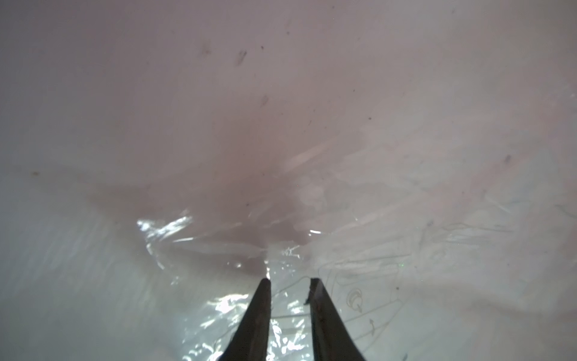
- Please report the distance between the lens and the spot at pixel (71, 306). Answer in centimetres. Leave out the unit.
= 8.4
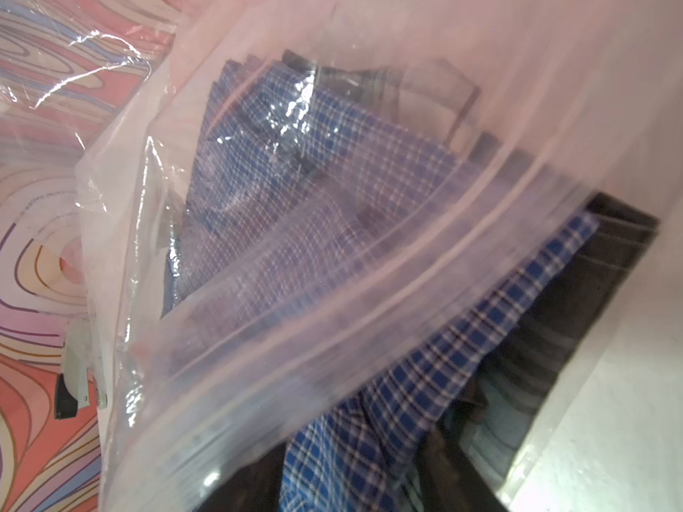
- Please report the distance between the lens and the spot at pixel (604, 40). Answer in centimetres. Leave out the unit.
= 9.6
